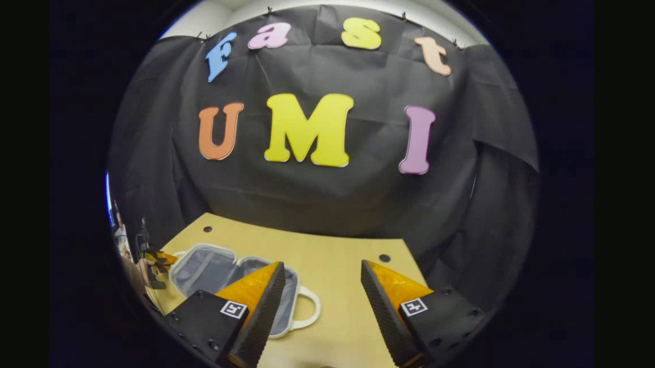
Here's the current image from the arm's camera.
[request] Give me the depth of the table located at (x=343, y=260). I need it in cm.
[reply] ~68.7 cm
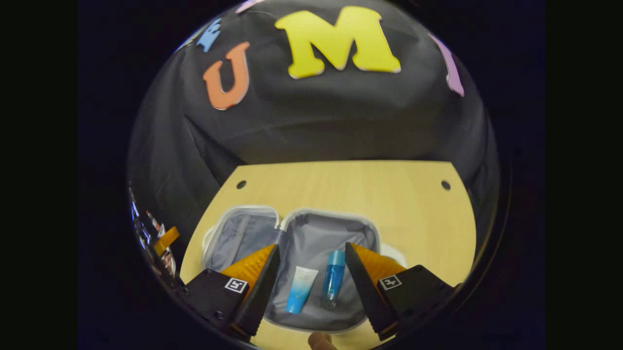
[request] Give me the depth of pixel (x=397, y=189). I need it in cm.
[reply] ~43.0 cm
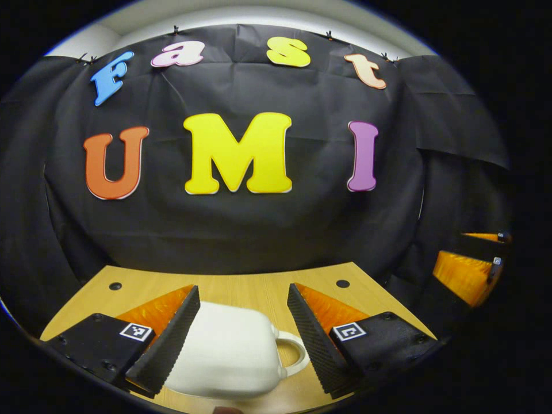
[request] Give me the depth of pixel (x=130, y=110). I need it in cm.
[reply] ~38.9 cm
